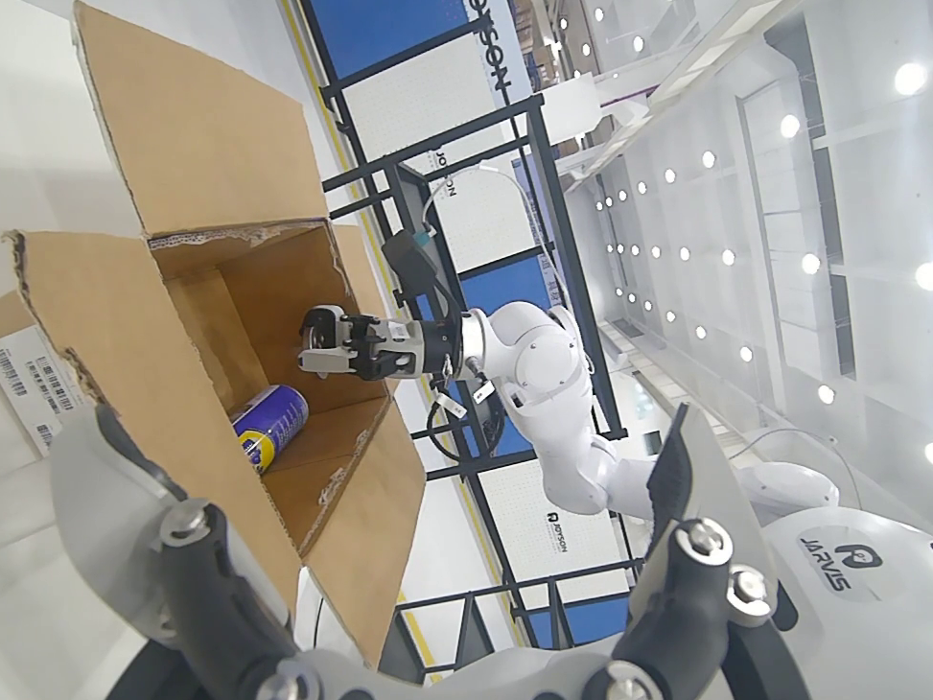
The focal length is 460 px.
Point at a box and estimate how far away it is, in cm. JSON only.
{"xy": [326, 502], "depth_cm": 38.9}
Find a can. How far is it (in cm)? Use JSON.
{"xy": [275, 414], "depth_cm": 49.5}
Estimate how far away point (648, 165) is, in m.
5.768
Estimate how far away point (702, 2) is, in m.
3.914
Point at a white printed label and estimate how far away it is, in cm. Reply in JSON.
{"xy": [41, 386], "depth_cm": 29.2}
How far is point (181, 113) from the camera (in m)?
0.290
